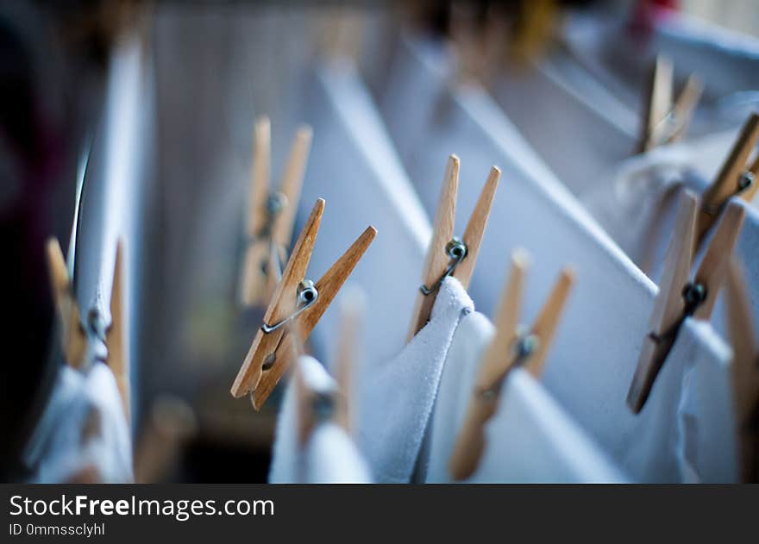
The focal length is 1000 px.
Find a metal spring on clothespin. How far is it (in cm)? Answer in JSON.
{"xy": [454, 261], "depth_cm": 33.0}
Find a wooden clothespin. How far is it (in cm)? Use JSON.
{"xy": [507, 360], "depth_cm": 32.6}
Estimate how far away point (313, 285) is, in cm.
32.4
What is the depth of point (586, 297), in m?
0.366
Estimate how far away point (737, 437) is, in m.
0.300
